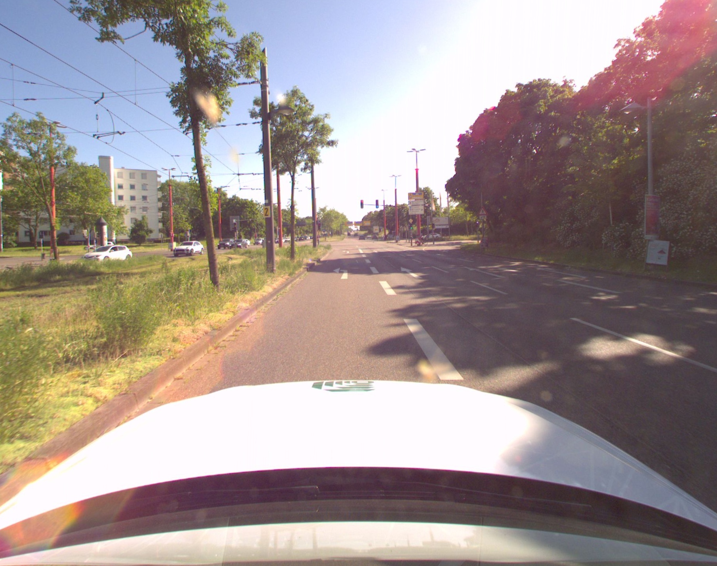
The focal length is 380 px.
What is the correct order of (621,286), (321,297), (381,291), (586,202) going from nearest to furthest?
(321,297) → (381,291) → (621,286) → (586,202)

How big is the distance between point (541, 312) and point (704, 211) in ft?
47.8

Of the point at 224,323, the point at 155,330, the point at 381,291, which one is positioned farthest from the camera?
the point at 381,291

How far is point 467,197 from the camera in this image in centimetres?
4016

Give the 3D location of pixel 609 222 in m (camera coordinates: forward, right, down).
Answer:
(22.48, 14.36, -3.52)

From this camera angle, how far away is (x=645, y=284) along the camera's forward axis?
39.9 ft

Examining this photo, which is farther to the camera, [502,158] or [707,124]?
[502,158]

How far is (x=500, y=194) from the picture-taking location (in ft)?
94.6

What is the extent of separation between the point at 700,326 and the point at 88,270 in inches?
760

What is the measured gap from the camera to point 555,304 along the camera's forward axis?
8.73 metres

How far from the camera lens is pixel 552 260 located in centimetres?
2036

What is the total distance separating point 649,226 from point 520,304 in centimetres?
901

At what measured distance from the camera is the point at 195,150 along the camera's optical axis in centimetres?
747

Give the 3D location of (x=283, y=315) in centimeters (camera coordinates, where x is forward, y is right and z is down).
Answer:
(744, -148, 60)

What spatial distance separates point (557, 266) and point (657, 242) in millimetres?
5009

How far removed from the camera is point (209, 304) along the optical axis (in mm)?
7381

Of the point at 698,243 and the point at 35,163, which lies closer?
the point at 698,243

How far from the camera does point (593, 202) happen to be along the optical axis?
2379cm

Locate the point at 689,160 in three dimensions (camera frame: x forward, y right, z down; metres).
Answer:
(19.28, 16.40, -6.09)

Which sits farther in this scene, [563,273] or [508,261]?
[508,261]

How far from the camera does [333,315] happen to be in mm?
7461

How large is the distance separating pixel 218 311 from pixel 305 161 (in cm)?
1312

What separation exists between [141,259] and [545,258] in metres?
23.1
